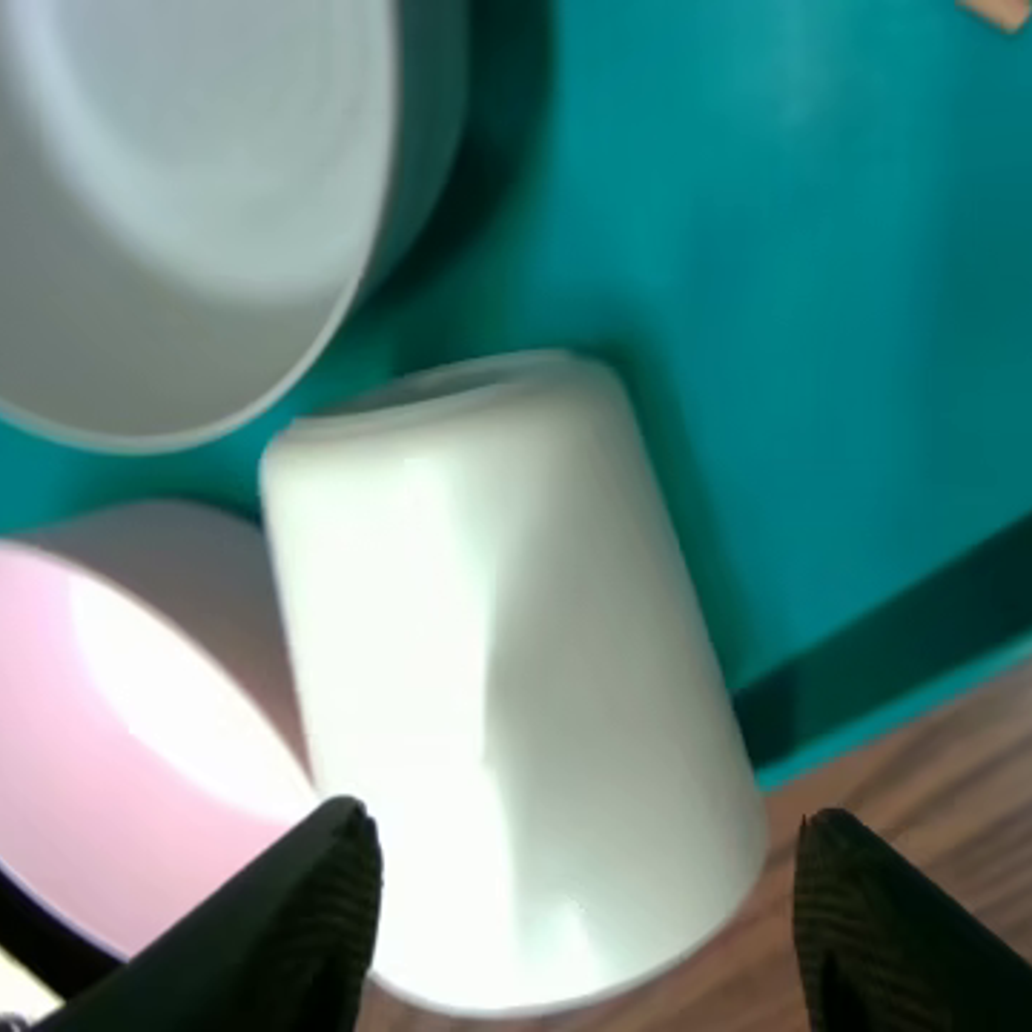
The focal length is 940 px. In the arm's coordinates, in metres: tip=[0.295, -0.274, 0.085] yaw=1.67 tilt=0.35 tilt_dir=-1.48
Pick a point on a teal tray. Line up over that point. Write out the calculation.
Teal tray: pixel (961, 262)
Where the gripper would land: (713, 588)
Gap right in the image ≈ 0.028 m
Gap up in the image ≈ 0.046 m
Image right, in the arm's axes = (cos(yaw), sin(yaw)) = (cos(1.67), sin(1.67)) = (-0.099, 0.995)
Image up, in the arm's axes = (-sin(yaw), cos(yaw)) = (-0.995, -0.099)
Move = gap right × image right + gap up × image up = 0.028 × (-0.099, 0.995) + 0.046 × (-0.995, -0.099) = (-0.049, 0.023) m
Goal = tip + move = (0.295, -0.274) + (-0.049, 0.023) = (0.246, -0.251) m
Distance to move = √((-0.049)² + 0.023²) = 0.054 m
Lined up before moving (within 0.02 m)? 0.054 ≥ 0.02, so no
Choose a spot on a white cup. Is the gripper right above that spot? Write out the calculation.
White cup: pixel (508, 677)
Where the gripper would land: (713, 588)
Gap right in the image ≈ -0.021 m
Gap up in the image ≈ -0.003 m
Image right, in the arm's axes = (cos(yaw), sin(yaw)) = (cos(1.67), sin(1.67)) = (-0.099, 0.995)
Image up, in the arm's axes = (-sin(yaw), cos(yaw)) = (-0.995, -0.099)
Move = gap right × image right + gap up × image up = -0.021 × (-0.099, 0.995) + (-0.003) × (-0.995, -0.099) = (0.005, -0.021) m
Goal = tip + move = (0.295, -0.274) + (0.005, -0.021) = (0.300, -0.295) m
Distance to move = √(0.005² + (-0.021)²) = 0.022 m
Lined up (within 0.02 m)? 0.022 ≥ 0.02, so no
